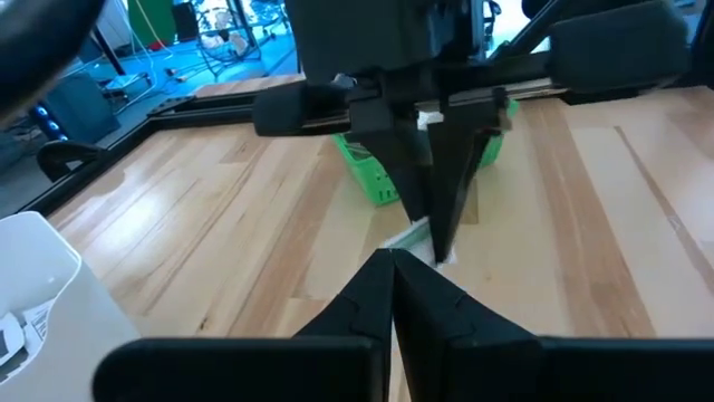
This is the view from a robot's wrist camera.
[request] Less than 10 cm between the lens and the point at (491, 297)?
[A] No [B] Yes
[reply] [A] No
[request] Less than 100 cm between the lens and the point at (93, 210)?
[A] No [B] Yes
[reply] [B] Yes
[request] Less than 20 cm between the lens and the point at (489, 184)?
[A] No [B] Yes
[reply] [A] No
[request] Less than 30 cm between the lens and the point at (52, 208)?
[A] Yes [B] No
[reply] [B] No
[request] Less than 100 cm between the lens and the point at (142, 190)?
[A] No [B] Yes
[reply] [B] Yes
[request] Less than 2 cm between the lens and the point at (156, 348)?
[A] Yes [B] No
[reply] [B] No
